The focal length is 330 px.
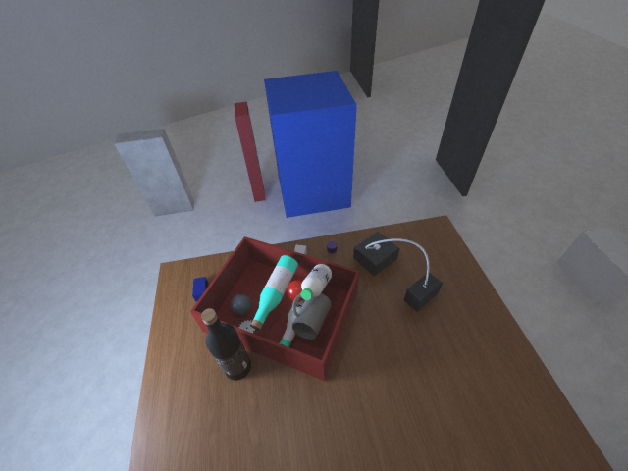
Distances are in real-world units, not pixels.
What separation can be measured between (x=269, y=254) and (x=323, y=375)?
0.425m

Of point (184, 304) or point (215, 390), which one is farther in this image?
point (184, 304)

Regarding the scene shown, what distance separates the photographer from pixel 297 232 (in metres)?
2.228

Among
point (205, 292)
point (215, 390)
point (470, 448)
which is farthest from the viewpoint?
point (205, 292)

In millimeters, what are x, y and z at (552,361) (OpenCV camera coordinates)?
(1150, 607, 1595)

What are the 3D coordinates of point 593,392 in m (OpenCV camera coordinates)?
(1.262, 0.708, 1.498)

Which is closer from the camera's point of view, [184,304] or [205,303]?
[205,303]

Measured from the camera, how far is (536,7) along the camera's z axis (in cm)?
152.6

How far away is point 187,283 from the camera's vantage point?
3.727 feet

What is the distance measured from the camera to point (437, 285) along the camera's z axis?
1009mm

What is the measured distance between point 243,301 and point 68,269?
1729mm

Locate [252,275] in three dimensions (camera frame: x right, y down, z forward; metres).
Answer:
(-0.212, 0.137, 1.143)

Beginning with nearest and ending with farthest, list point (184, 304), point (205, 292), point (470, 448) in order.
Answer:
point (470, 448) → point (205, 292) → point (184, 304)

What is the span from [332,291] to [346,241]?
0.740 feet

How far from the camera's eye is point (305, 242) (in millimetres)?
1235

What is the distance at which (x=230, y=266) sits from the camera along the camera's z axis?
105.3 cm

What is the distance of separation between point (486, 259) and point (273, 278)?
1.559 m

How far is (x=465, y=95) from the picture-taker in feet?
7.074

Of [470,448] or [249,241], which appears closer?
[470,448]

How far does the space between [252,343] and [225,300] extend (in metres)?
0.223

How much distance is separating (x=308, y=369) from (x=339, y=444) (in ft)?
0.611

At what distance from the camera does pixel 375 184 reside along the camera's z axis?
252.0cm

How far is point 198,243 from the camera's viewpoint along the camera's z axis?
7.201 ft
